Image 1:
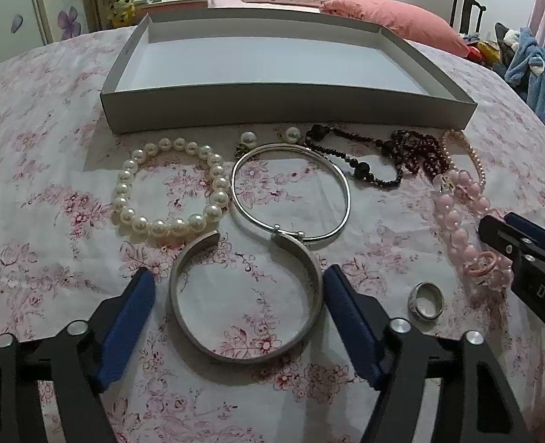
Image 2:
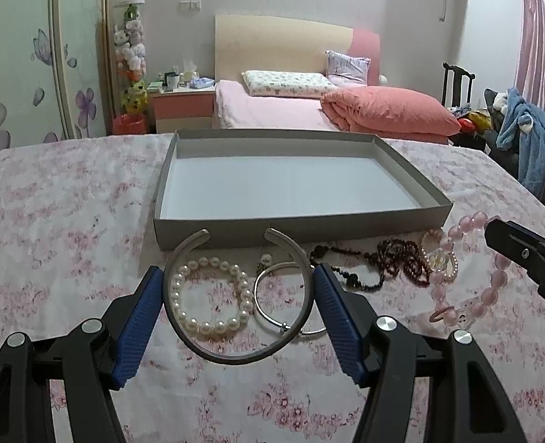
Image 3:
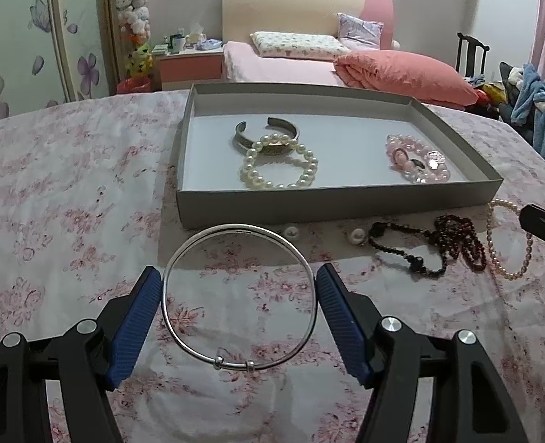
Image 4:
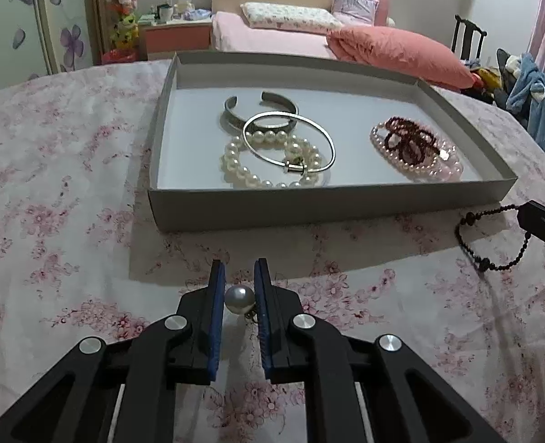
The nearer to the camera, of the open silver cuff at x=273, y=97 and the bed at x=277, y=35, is the open silver cuff.
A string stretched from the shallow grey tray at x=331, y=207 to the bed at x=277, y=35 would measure 159.9 centimeters.
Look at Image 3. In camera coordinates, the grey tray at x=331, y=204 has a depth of 19.4 centimeters.
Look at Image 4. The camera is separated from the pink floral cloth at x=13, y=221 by 13.2 centimeters.
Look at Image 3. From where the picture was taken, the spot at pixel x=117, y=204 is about 19.9 centimeters away.
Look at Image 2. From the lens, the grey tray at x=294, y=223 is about 24.2 centimeters away.
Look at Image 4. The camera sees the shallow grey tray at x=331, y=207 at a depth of 16.1 centimeters.
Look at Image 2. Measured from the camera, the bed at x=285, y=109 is 157.3 centimeters away.
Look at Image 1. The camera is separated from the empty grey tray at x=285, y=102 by 17.4 centimeters.
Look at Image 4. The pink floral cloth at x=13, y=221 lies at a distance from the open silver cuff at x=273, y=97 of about 24.8 centimeters.
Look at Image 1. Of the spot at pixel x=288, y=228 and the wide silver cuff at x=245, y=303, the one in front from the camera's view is the wide silver cuff at x=245, y=303.
